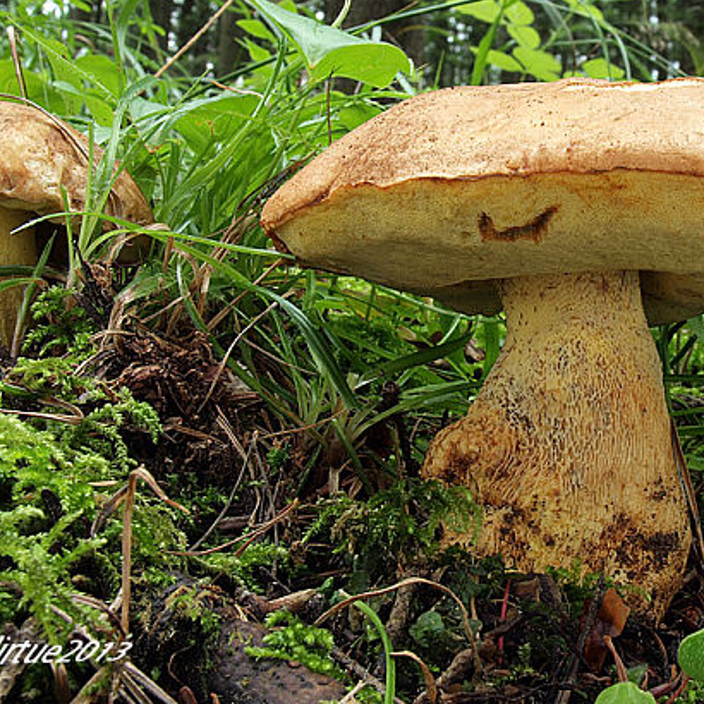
**Question:** The thick mushroom stalk at x=572, y=436: more than 4 inches from the lens or not? (Y/N)
**Answer:** Y

**Question:** What is the depth value of the broad green leaf at x=330, y=45 (inches)?
**Answer:** 9.2 inches

**Question:** Estimate the distance from the camera to pixel x=491, y=227. Report lengths in inches.
**Answer:** 7.7 inches

